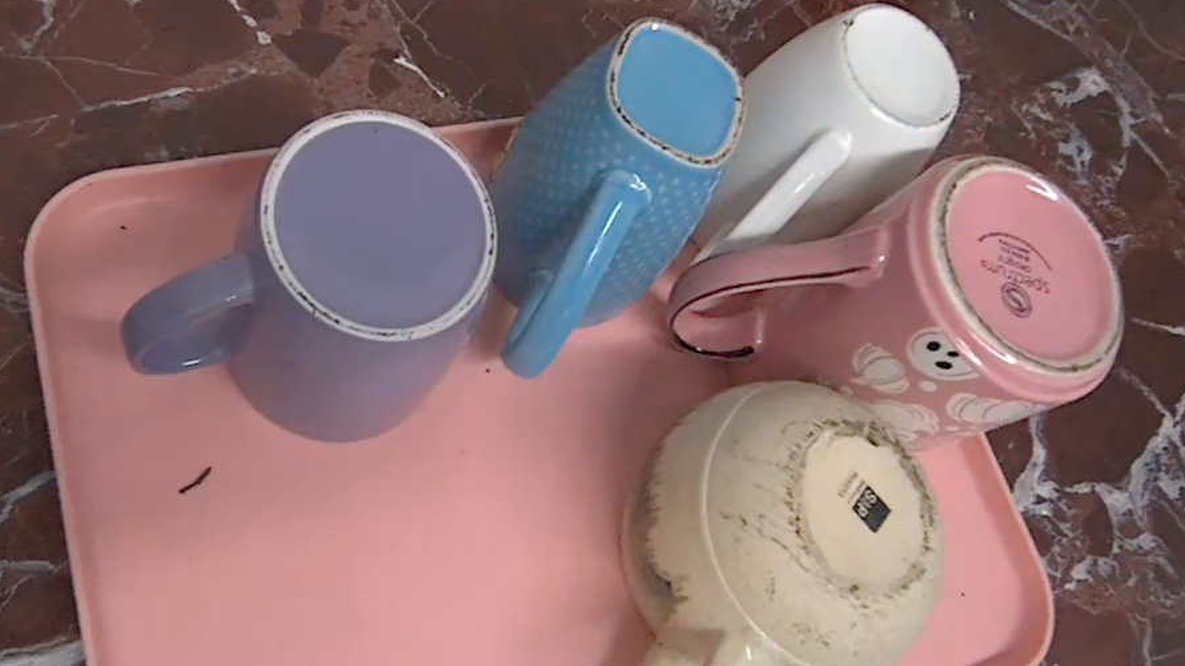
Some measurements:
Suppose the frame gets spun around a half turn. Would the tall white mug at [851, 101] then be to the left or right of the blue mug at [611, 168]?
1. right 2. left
2.
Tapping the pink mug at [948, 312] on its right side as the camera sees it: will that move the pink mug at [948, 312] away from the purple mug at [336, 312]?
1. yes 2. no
2.
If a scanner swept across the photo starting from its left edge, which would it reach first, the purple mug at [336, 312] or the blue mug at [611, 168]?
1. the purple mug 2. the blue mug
1.
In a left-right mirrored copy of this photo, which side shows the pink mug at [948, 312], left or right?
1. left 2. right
1.
